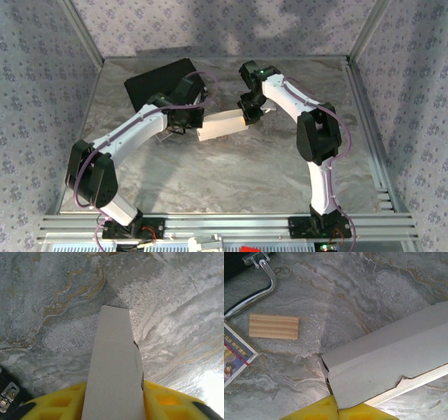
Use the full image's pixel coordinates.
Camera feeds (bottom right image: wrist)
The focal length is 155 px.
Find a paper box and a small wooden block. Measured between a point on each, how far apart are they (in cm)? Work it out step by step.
Paper box: pixel (396, 358), depth ~ 9.0 cm
Small wooden block: pixel (273, 326), depth ~ 19.5 cm
Gap in the image plane ~ 11.8 cm
Depth gap = 19.5 - 9.0 = 10.5 cm
Distance = sqrt(gap in the image plane**2 + depth gap**2) = sqrt(11.8**2 + 10.5**2) = 15.8 cm
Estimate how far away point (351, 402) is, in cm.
7.9
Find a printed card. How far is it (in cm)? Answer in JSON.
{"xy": [225, 358], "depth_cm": 18.5}
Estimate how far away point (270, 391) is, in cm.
21.1
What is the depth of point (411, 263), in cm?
23.3
